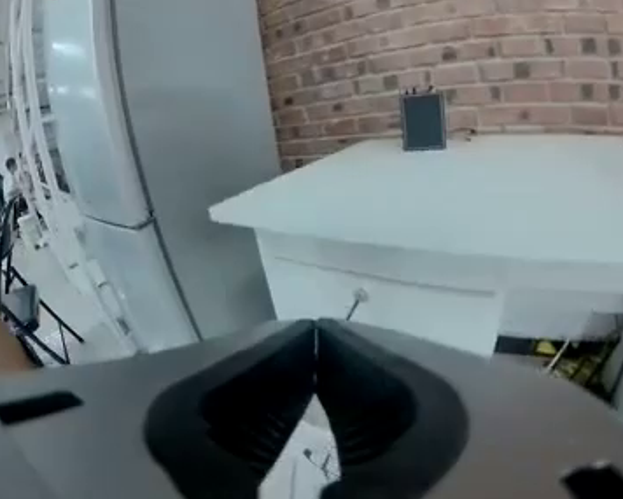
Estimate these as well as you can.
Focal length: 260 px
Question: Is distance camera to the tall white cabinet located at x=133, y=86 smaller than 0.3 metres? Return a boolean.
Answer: False

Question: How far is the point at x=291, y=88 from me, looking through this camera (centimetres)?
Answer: Approximately 79.4 centimetres.

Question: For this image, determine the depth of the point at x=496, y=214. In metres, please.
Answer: Approximately 0.222 metres.

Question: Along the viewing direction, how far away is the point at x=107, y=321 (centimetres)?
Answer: Approximately 108.5 centimetres.

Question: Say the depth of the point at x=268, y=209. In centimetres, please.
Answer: Approximately 32.3 centimetres.

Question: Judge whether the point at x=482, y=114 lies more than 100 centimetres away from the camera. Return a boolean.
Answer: False

